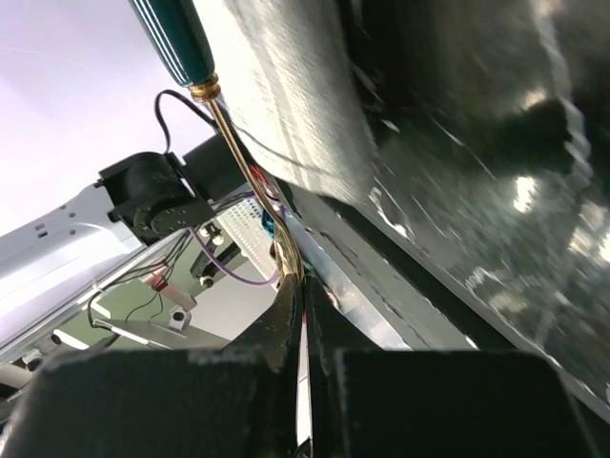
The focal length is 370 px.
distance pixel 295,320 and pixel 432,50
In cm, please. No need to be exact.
roughly 7 centimeters

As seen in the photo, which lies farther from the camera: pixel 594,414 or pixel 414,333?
pixel 414,333

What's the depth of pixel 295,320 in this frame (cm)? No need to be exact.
roughly 10 centimeters

